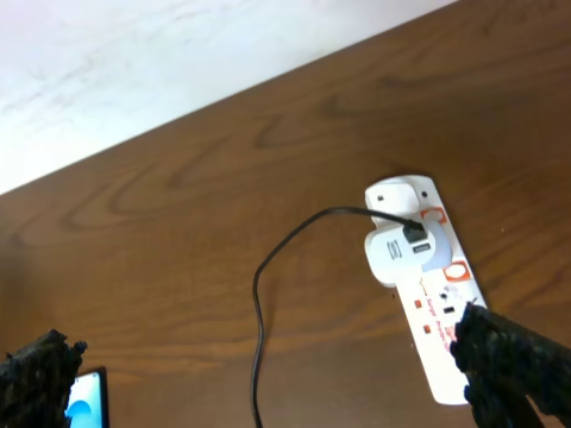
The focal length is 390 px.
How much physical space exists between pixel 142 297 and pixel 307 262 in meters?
0.220

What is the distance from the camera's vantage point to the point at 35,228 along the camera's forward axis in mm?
586

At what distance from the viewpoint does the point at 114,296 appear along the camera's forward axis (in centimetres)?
49.2

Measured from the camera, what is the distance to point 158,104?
0.527 m

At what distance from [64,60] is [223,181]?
236 millimetres

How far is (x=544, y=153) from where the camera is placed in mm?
390

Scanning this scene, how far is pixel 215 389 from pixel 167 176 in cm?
28.6

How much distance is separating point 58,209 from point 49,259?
0.082 metres

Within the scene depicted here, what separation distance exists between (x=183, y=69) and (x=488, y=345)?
1.590 ft

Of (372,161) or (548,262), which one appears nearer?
(548,262)

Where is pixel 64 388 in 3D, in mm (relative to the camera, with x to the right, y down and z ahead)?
(-54, 43, 90)

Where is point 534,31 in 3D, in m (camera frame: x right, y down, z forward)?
(0.264, -0.194, 0.434)

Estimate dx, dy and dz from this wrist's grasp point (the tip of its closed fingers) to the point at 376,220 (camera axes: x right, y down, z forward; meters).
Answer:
(0.098, -0.028, 0.295)

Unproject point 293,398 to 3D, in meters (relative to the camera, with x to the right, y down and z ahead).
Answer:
(0.007, 0.183, 0.383)

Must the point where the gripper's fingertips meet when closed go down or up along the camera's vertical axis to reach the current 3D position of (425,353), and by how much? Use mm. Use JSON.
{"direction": "down", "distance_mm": 85}

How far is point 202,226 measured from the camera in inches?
19.06

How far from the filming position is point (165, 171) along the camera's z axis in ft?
1.756

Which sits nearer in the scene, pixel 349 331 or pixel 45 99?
pixel 349 331

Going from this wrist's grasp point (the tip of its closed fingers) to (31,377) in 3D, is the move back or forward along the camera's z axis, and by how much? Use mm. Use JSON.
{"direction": "back", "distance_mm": 19}

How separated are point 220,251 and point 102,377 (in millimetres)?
214

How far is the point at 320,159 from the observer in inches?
18.23

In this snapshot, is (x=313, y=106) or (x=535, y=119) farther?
(x=313, y=106)

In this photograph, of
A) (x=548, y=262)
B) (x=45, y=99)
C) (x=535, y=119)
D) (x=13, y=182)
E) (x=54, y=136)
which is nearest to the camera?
(x=548, y=262)

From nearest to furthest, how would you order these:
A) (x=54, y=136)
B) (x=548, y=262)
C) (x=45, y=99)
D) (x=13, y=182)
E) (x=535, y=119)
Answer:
(x=548, y=262), (x=535, y=119), (x=45, y=99), (x=54, y=136), (x=13, y=182)

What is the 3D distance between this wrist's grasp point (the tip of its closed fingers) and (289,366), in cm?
32.4

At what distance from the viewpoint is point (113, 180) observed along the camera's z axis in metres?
0.564

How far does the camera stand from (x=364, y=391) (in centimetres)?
36.6
